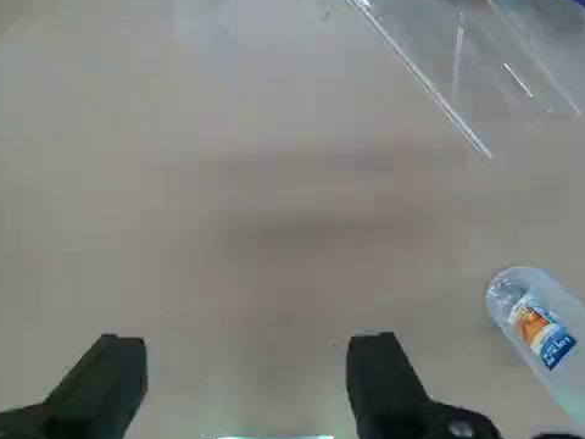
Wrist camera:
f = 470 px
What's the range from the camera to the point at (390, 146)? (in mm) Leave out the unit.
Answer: 576
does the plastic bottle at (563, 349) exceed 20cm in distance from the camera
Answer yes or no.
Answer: Yes.
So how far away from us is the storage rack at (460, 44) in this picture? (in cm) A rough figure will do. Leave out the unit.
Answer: 54
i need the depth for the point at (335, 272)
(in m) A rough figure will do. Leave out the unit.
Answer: 0.63
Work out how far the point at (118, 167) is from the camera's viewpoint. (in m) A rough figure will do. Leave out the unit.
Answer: 0.59
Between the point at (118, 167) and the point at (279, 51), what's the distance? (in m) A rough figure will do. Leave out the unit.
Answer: 0.25
